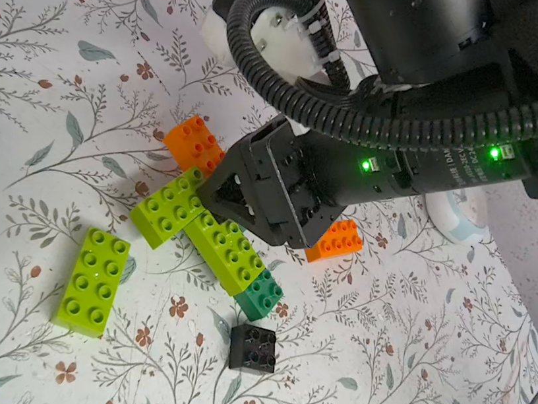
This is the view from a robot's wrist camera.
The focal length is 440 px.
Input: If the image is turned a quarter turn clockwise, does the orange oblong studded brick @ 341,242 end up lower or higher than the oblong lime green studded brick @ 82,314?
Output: lower
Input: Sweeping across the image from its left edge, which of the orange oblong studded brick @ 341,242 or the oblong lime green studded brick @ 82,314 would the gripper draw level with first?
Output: the oblong lime green studded brick
